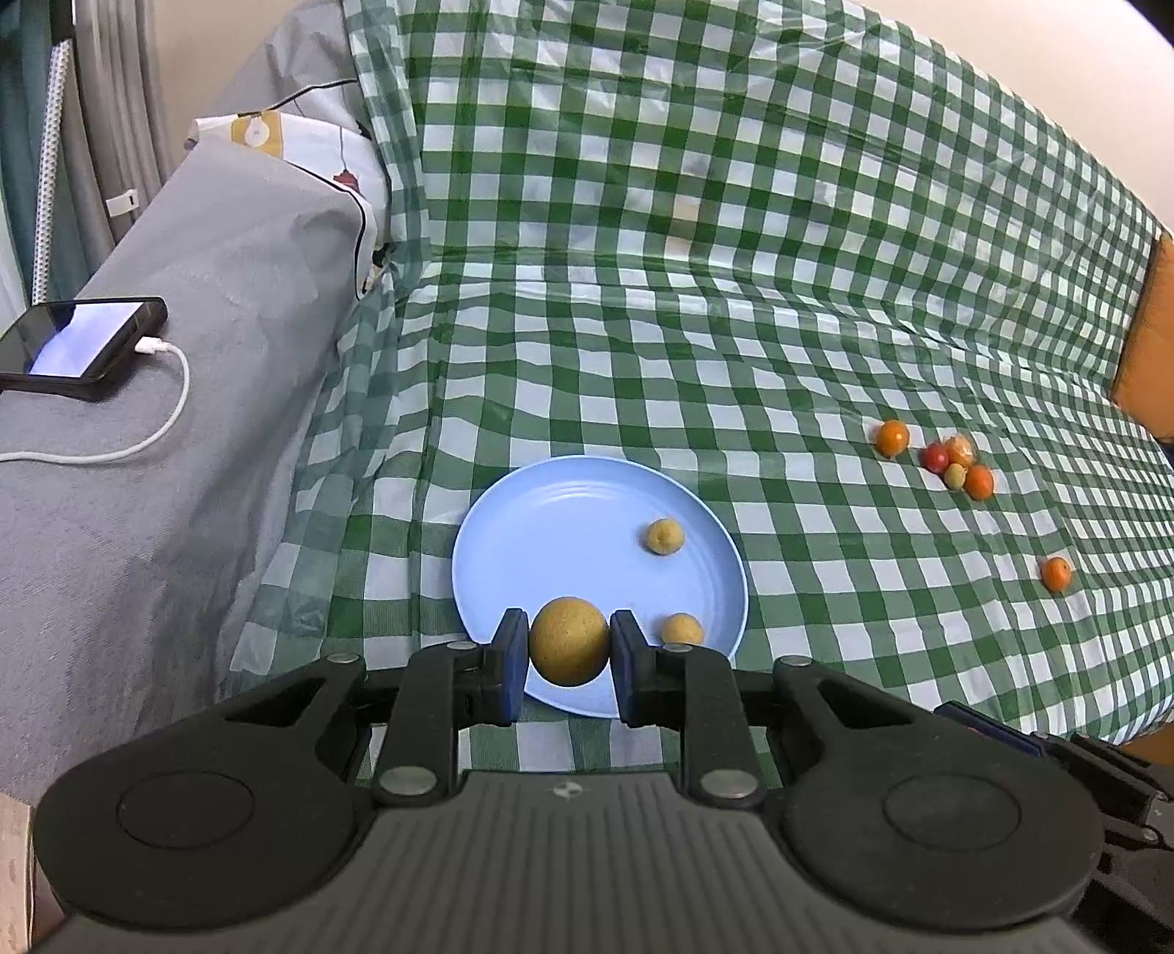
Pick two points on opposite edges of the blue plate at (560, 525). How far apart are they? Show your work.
Real span ~ 19.6 cm
Edge pixels: (455, 544), (741, 560)
Apparent span = sqrt((741 - 455)**2 + (560 - 544)**2) = 286 px
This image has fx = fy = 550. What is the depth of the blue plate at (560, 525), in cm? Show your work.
Depth = focal length * real span / apparent span = 550 * 19.6 / 286 = 37.7 cm
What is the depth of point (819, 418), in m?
0.51
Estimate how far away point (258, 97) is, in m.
0.42
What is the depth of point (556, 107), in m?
0.50
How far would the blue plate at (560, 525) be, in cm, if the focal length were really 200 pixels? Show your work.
Depth = focal length * real span / apparent span = 200 * 19.6 / 286 = 13.7 cm
